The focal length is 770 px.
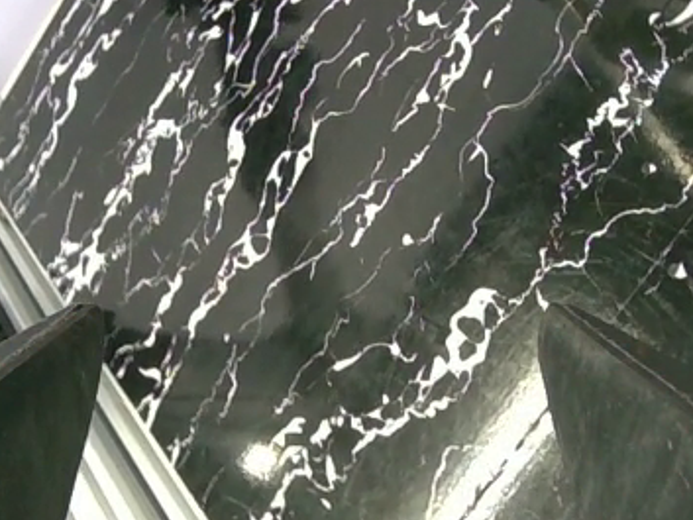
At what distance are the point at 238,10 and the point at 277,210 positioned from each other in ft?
0.556

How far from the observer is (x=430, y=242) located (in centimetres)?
40.1

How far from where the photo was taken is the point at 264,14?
0.525 meters

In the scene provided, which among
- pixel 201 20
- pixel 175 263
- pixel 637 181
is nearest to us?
pixel 637 181

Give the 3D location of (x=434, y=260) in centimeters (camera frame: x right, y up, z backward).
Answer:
(4.5, 0.0, -39.7)

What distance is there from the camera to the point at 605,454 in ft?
0.382

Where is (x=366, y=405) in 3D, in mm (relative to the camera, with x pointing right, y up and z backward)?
(10, -74, -400)

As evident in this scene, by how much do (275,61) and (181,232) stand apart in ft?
0.429

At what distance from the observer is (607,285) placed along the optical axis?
0.342 m

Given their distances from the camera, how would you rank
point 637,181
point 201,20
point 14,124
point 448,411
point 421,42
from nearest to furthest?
1. point 637,181
2. point 448,411
3. point 421,42
4. point 201,20
5. point 14,124

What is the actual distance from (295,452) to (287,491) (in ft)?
0.068

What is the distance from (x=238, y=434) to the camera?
0.444 metres

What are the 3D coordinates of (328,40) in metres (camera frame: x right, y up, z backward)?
(-0.011, 0.140, -0.482)

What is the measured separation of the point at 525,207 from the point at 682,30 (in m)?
0.107

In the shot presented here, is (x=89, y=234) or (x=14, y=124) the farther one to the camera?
(x=14, y=124)

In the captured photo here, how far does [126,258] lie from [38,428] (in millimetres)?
443

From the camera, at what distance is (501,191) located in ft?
1.262

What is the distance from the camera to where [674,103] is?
0.345 m

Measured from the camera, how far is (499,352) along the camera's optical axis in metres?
0.365

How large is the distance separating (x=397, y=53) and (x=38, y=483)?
371 mm

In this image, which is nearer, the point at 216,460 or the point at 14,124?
the point at 216,460

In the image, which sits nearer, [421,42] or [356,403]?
[356,403]

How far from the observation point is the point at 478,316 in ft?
1.230
